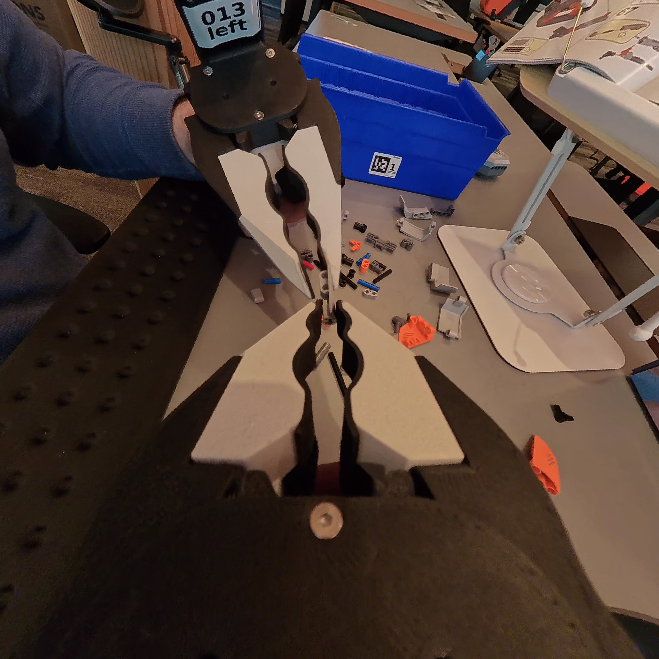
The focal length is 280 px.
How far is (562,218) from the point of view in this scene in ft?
1.592

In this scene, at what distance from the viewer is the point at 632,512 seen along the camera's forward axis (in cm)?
21.5

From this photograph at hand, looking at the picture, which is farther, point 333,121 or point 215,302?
point 215,302

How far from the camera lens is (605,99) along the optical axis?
20.6 cm

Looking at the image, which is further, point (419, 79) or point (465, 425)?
point (419, 79)

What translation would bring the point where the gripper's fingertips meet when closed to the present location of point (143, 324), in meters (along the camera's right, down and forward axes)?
(-0.136, 0.011, 0.048)

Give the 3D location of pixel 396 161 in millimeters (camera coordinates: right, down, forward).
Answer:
(94, -235, 387)

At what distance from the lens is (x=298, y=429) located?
7.0 centimetres

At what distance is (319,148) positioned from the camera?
17.2 centimetres

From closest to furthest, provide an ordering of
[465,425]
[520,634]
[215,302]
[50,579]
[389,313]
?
[520,634] → [465,425] → [50,579] → [215,302] → [389,313]

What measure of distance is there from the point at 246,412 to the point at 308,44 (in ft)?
1.923

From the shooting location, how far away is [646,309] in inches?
14.83

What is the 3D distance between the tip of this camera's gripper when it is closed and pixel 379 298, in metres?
0.149

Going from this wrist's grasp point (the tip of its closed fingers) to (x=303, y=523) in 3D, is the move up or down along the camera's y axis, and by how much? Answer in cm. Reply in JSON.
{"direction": "down", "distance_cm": 4.9}

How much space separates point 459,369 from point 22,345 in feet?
1.086

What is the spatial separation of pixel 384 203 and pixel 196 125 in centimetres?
27.9

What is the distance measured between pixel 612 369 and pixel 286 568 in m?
0.398

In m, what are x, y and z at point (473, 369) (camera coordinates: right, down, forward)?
(0.138, 0.038, 0.264)

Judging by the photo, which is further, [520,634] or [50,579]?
[50,579]

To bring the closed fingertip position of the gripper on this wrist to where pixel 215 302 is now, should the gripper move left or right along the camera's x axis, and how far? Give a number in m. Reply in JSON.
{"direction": "left", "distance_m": 0.103}

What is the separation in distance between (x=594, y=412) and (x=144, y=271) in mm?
424

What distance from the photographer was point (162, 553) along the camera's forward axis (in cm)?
4.5

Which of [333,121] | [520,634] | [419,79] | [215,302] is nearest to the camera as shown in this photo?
[520,634]

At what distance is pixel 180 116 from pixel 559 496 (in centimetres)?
43.9

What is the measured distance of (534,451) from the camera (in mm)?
216

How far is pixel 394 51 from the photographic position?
3.476 ft

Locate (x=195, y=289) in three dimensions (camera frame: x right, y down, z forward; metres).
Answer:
(-0.112, -0.033, 0.230)
